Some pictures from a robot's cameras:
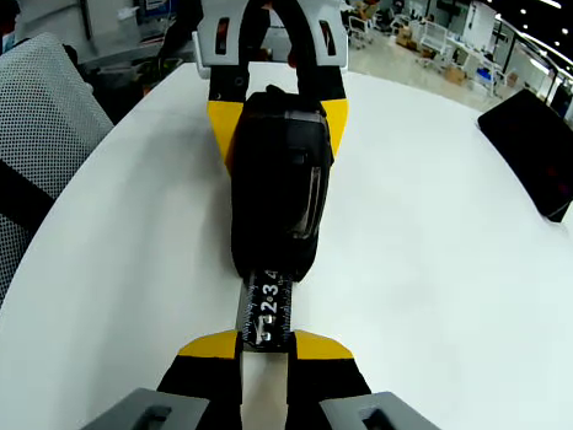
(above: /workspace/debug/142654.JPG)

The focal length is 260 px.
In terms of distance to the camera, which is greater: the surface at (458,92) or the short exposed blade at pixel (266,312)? the surface at (458,92)
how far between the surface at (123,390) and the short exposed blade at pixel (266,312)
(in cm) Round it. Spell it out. nine centimetres
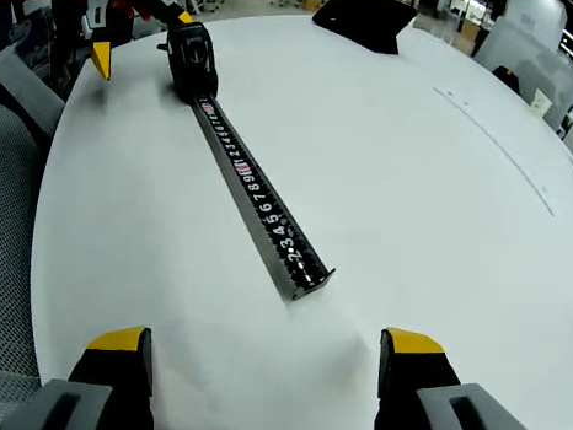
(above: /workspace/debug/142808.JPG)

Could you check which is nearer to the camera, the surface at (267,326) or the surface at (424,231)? the surface at (267,326)
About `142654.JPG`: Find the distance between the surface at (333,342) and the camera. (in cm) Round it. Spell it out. ten centimetres
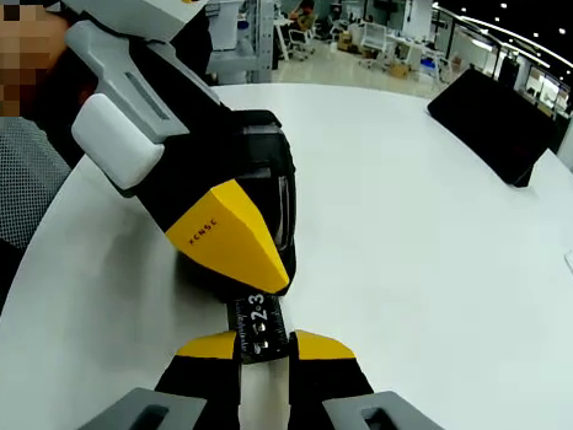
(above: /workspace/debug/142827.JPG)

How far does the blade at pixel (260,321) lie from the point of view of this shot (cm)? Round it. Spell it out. twelve centimetres
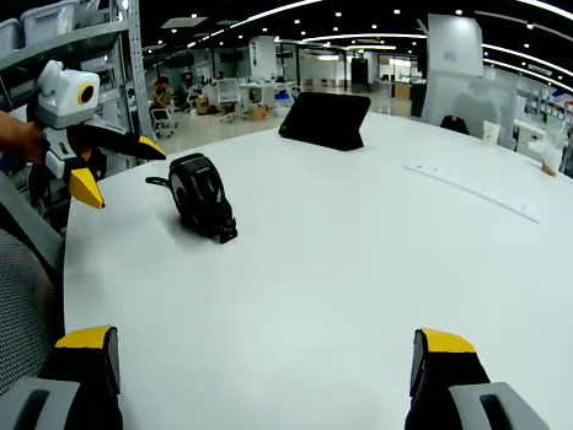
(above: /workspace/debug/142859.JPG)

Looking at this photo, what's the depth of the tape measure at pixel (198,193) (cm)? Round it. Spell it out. twenty-seven centimetres
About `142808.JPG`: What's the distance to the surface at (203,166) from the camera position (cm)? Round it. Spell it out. twenty centimetres
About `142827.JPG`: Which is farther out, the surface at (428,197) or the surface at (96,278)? the surface at (428,197)
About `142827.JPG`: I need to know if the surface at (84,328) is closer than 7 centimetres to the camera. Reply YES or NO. NO
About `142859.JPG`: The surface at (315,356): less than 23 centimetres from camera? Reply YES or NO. YES
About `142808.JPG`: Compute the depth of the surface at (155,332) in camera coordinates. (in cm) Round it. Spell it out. thirteen centimetres
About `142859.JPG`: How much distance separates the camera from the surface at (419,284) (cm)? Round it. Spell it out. twenty-two centimetres
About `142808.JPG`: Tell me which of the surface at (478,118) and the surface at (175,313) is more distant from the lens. the surface at (478,118)
